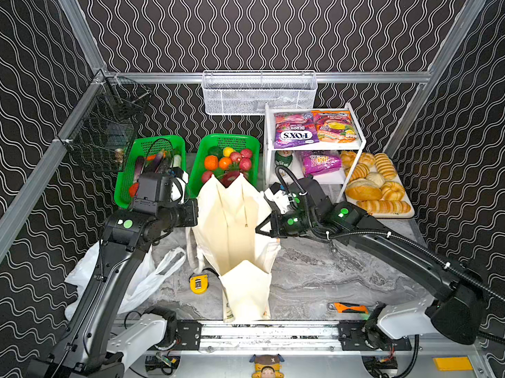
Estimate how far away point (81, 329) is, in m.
0.38
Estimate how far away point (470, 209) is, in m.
0.78
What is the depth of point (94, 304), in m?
0.40
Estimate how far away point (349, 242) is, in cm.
53.0
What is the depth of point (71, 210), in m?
0.80
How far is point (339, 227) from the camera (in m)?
0.52
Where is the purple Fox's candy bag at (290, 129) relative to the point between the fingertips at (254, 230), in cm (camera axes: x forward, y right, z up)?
7.5, 11.0, 29.8
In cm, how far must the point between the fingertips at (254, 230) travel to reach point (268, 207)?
7.5
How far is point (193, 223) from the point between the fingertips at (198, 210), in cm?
11.0
